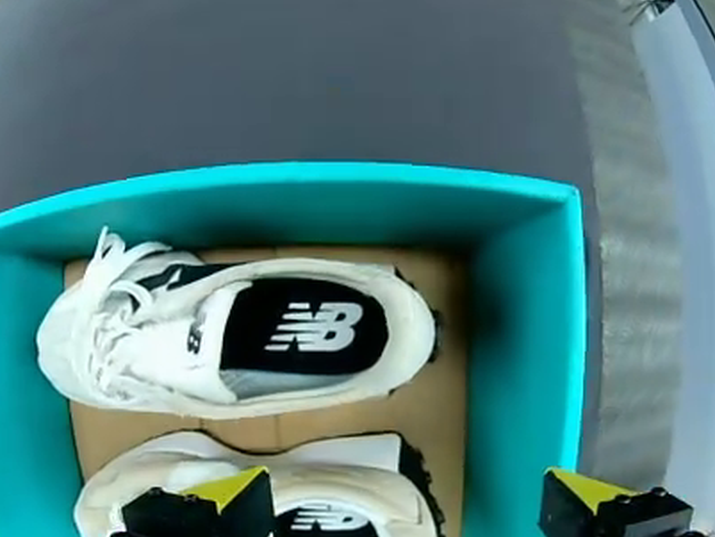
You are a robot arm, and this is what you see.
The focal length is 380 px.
Out of point 250,57 and point 435,227, the one further from the camera is point 250,57.
The shoebox @ 528,343 appears at a camera distance of 177 millimeters.
Between point 507,388 and point 289,498, the one that comes first in depth is point 289,498.
